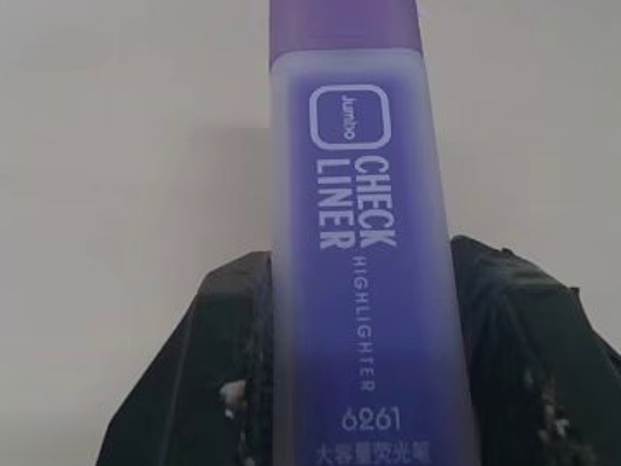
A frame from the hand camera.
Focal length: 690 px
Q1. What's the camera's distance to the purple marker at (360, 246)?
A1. I'd say 9.0 centimeters.

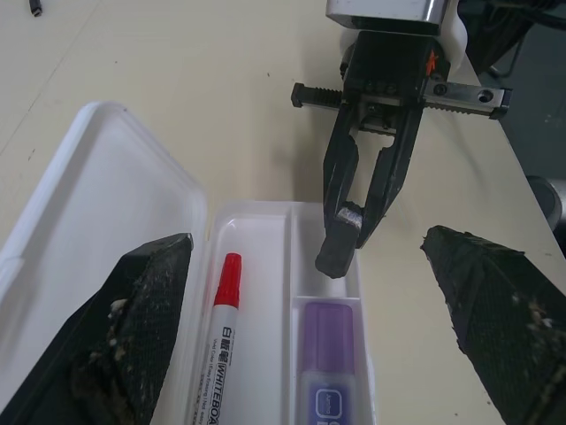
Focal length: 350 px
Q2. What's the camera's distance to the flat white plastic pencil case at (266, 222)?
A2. I'd say 22.7 centimeters.

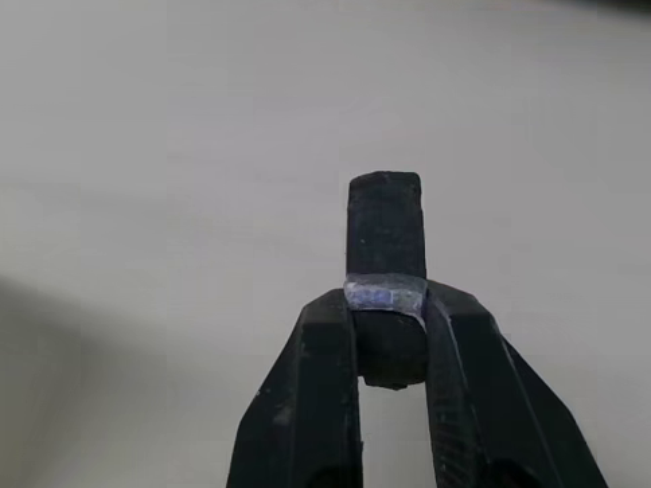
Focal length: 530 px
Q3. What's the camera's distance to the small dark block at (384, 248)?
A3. I'd say 9.7 centimeters.

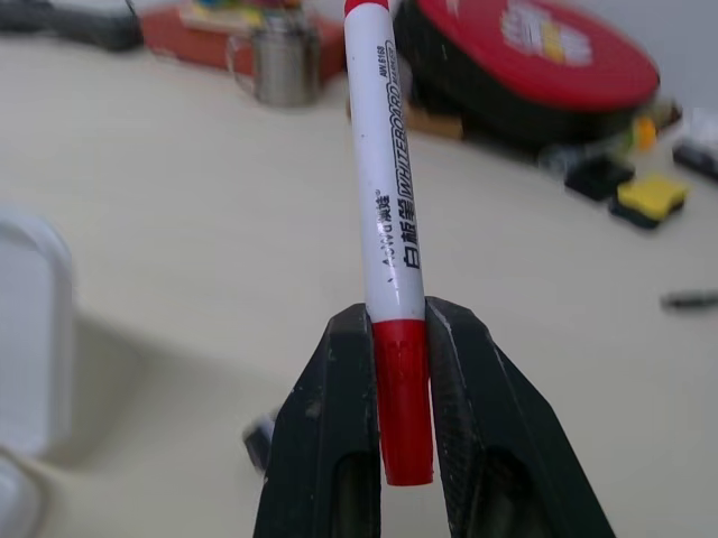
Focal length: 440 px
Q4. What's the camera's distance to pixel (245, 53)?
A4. I'd say 49.9 centimeters.

